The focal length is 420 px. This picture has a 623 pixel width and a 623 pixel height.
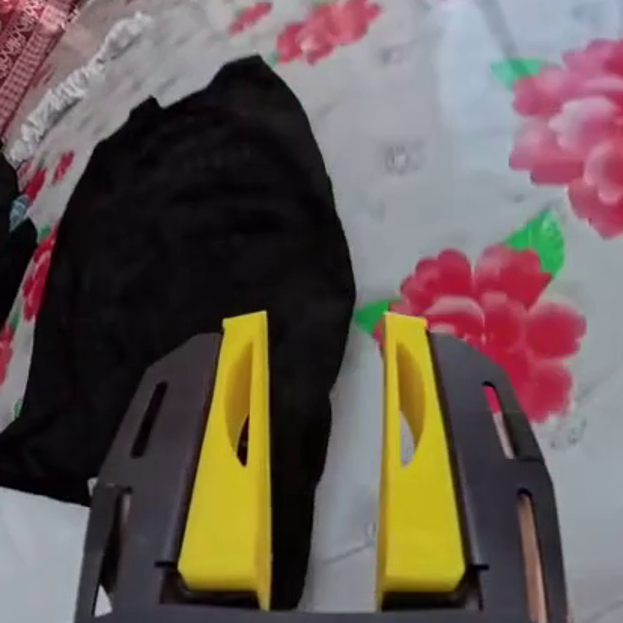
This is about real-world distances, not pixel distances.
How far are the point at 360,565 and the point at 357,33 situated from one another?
489mm

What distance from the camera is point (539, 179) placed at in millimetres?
258

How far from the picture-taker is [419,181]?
0.306 meters

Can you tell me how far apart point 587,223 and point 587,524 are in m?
0.178

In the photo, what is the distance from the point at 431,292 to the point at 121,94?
724 mm

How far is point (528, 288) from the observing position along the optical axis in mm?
241

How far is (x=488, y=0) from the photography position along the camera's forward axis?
0.334m

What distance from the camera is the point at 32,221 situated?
0.681 metres

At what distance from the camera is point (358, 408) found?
26.7 cm

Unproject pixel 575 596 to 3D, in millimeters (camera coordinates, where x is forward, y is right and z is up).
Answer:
(166, 141, -148)

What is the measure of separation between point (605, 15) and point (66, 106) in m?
1.073

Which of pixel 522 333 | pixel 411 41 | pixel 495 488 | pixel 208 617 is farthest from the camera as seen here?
pixel 411 41

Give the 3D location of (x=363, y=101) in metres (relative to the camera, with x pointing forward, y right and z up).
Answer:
(0.364, 0.049, 0.194)

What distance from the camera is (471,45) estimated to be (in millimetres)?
326

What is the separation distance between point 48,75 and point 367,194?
1.523m

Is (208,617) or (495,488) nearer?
(208,617)

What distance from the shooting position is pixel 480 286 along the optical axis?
0.257 meters

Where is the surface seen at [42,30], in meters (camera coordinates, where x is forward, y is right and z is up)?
(1.379, -1.151, 1.233)

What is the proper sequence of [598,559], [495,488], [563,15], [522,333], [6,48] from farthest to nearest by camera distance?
1. [6,48]
2. [563,15]
3. [522,333]
4. [598,559]
5. [495,488]

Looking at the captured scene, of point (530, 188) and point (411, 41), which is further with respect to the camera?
point (411, 41)

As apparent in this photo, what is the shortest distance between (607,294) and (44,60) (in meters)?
2.050

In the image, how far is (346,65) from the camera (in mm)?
394

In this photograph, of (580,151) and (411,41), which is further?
(411,41)
